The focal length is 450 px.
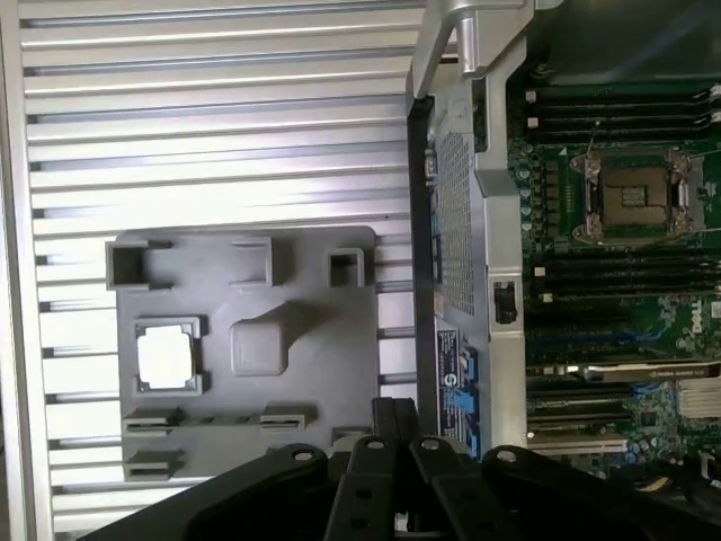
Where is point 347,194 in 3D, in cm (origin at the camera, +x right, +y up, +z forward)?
(-1.0, 6.7, 36.6)

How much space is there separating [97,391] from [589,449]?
0.404 metres

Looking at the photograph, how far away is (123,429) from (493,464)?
0.328 m

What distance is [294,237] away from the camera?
36.2cm

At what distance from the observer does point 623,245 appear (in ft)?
1.166

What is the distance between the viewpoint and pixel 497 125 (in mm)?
216

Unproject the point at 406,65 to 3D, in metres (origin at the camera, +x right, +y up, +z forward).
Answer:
(0.038, 0.172, 0.362)

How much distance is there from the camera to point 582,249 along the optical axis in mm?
357

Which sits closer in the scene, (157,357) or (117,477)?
(157,357)

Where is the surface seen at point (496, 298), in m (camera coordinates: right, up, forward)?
(0.062, -0.010, 0.201)

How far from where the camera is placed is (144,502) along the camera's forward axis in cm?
37.1

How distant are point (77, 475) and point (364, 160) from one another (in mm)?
357

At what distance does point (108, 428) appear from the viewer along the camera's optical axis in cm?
36.7

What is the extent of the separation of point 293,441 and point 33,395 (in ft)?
0.726

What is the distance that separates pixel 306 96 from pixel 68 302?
10.36 inches

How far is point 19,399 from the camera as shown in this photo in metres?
0.365

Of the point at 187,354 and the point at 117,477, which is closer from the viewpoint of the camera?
the point at 187,354

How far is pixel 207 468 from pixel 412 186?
28.3 cm

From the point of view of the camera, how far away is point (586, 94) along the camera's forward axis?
35.6cm

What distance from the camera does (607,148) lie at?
0.355 metres
